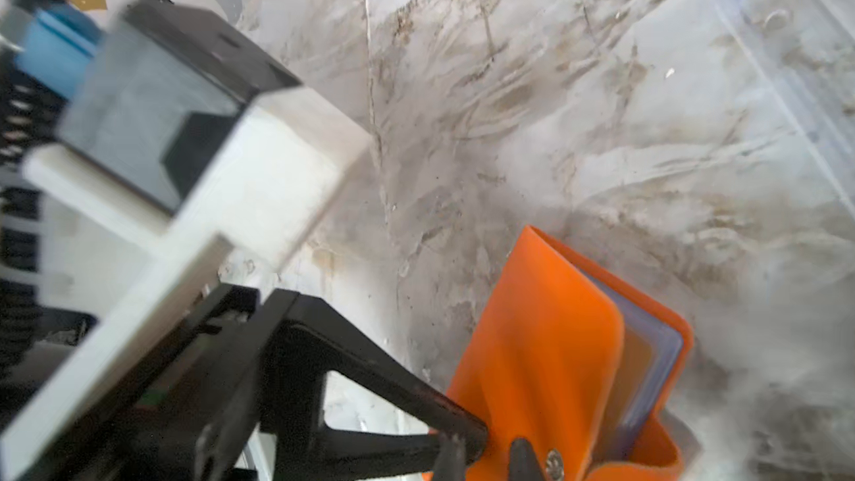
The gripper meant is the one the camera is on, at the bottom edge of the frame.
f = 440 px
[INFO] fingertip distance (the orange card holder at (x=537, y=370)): 50 millimeters
